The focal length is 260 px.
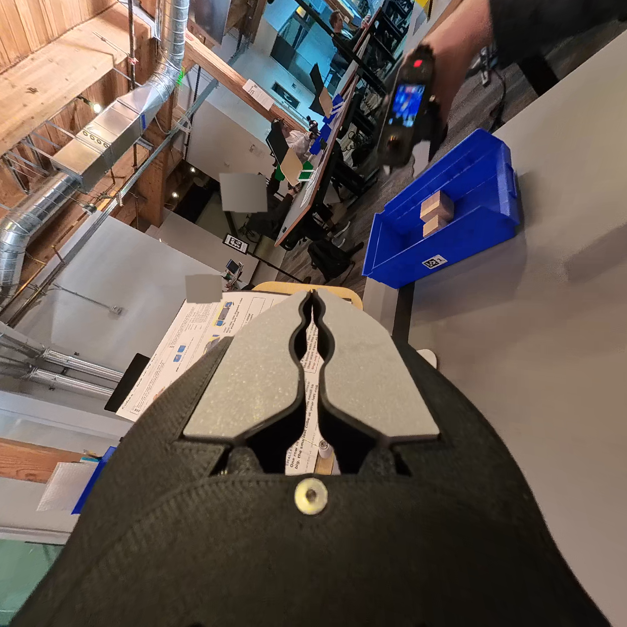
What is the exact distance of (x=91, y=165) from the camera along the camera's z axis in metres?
2.720

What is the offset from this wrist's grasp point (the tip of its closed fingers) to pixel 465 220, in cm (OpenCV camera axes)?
(24.6, -14.1, 28.4)

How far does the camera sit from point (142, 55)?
3.583m

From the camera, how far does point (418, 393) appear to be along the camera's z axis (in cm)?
7.3

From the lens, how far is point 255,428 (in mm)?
64

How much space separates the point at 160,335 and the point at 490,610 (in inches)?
185.59

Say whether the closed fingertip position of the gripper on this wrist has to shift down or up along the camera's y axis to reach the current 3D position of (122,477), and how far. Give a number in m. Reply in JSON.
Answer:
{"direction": "down", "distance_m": 0.045}

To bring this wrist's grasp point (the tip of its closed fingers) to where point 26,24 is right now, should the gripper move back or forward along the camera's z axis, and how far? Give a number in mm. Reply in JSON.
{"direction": "forward", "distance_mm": 2207}

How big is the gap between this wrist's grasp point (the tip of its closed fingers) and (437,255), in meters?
0.459

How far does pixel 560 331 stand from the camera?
33.4cm

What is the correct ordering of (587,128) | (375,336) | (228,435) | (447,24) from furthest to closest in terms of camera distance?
(587,128)
(447,24)
(375,336)
(228,435)

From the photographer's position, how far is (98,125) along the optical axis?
2842mm

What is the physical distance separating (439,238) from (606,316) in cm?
24.8

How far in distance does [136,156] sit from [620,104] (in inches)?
217.83

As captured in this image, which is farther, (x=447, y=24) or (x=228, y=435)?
(x=447, y=24)

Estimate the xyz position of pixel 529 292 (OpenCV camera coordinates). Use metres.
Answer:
(0.317, -0.030, 0.386)

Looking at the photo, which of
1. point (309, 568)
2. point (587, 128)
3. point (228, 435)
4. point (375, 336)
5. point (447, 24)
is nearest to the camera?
point (309, 568)

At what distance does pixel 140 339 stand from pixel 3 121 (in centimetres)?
264.5

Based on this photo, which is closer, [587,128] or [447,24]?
[447,24]

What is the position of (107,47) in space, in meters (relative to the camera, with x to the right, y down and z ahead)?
(-2.275, -2.940, 2.912)

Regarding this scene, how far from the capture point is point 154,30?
3332 mm

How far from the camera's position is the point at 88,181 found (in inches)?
110.27

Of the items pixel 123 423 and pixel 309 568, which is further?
pixel 123 423

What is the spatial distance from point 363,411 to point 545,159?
2.061 feet

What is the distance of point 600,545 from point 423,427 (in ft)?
1.126

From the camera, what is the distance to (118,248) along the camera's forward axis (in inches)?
163.19

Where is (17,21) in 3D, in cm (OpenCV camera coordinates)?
(-255.8, -252.7, 227.3)
